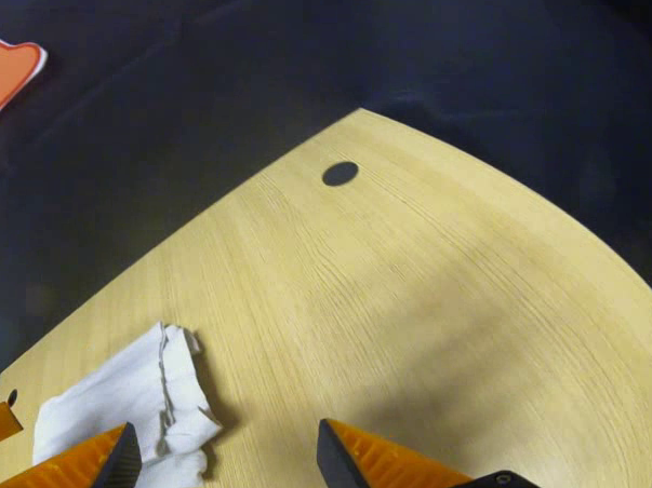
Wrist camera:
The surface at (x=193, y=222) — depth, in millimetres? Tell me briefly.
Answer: Along the camera's viewing axis, the surface at (x=193, y=222) is 562mm out.
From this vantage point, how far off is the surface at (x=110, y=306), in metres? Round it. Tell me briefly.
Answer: In this image, the depth of the surface at (x=110, y=306) is roughly 0.52m.
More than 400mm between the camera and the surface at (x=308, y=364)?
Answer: no
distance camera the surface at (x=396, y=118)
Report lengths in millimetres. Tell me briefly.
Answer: The estimated depth of the surface at (x=396, y=118) from the camera is 583mm.
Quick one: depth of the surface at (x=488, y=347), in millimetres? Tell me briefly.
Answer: In camera coordinates, the surface at (x=488, y=347) has a depth of 244mm.
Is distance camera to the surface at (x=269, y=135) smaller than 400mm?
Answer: no
